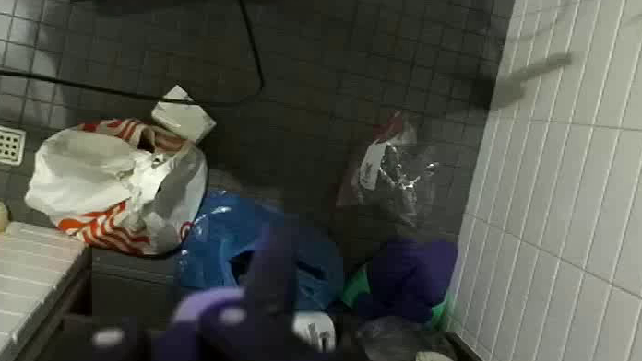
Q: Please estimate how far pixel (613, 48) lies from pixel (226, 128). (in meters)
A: 0.782 m
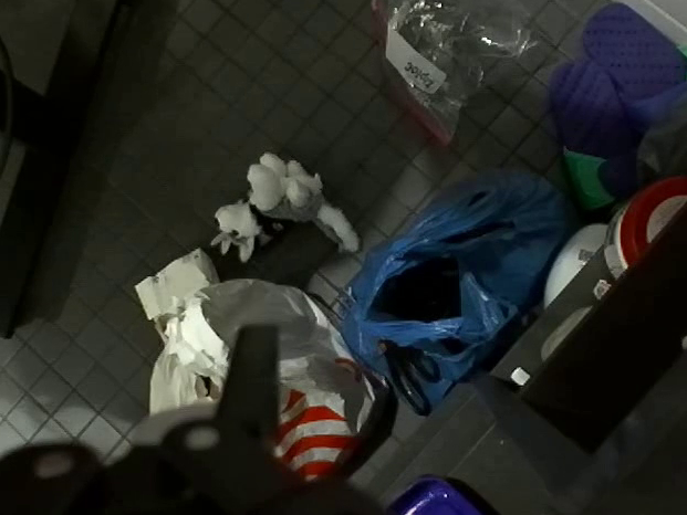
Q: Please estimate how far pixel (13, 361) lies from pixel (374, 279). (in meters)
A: 0.610 m
